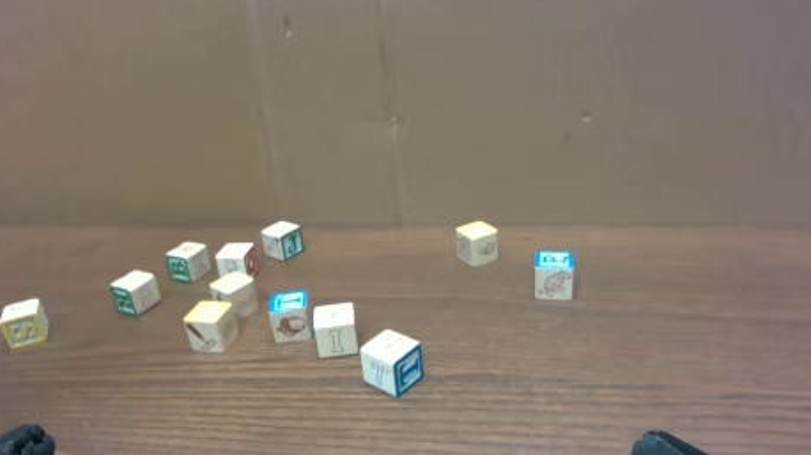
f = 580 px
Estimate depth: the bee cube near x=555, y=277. 46.5cm
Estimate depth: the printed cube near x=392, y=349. 39.1cm
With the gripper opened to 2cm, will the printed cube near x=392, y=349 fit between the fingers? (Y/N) N
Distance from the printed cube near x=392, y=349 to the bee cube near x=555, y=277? 16.2cm
